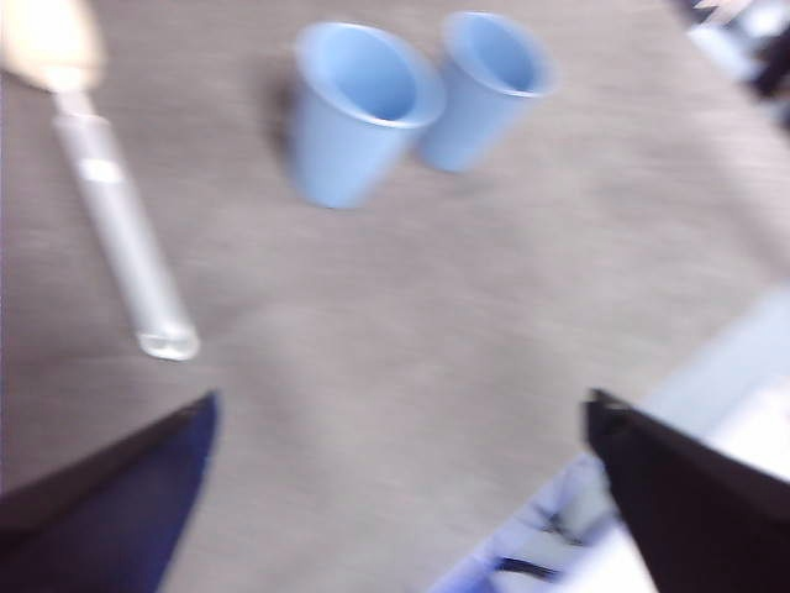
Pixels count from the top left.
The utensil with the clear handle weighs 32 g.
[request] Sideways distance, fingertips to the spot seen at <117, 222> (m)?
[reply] left 0.17 metres
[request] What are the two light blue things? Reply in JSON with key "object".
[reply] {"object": "cups"}
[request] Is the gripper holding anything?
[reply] No, there is nothing between the gripper's fingers.
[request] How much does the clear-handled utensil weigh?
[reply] 32 g
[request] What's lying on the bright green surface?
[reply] The surface is grey, not green.
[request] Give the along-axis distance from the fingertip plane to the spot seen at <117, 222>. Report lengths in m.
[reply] 0.22 metres
